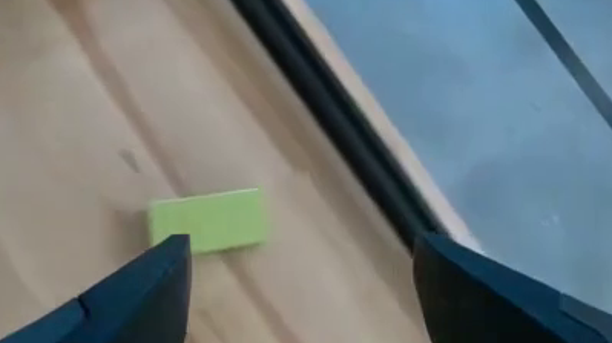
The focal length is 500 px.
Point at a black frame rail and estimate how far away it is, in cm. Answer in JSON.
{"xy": [296, 60], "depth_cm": 30.8}
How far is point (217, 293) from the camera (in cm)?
27.1
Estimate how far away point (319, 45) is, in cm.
30.7
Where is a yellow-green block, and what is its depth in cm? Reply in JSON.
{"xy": [207, 222], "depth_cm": 26.1}
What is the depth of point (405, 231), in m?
0.304
